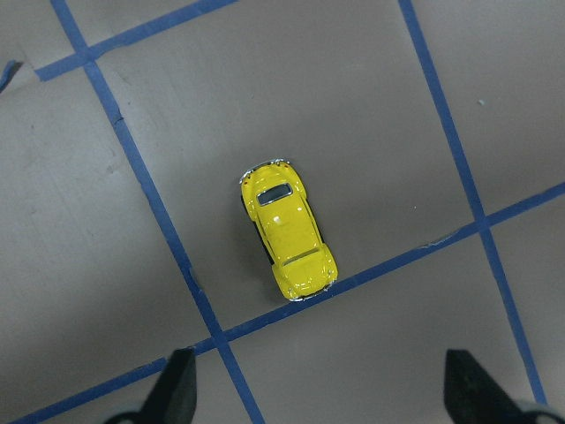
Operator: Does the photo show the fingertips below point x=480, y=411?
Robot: no
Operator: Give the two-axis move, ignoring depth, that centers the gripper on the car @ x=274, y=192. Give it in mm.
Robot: 21 millimetres left, 57 millimetres up
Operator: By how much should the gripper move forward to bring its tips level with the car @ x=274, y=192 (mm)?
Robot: approx. 144 millimetres
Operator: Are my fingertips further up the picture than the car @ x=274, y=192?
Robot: no
